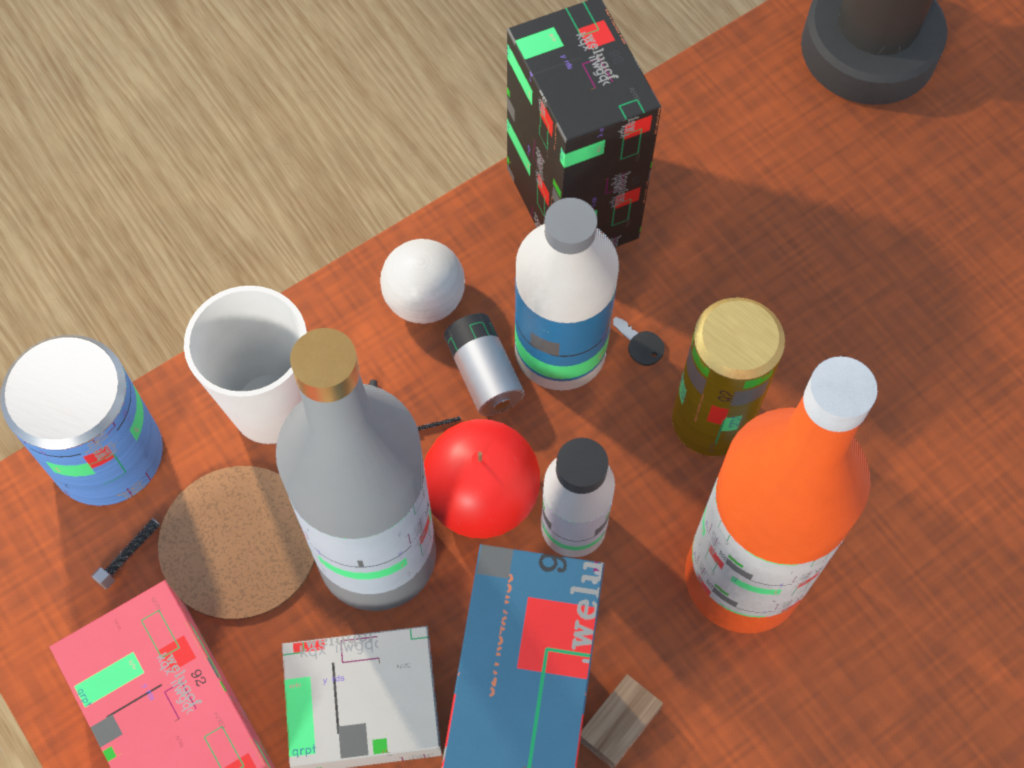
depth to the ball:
959 mm
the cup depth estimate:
961 mm
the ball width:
56 mm
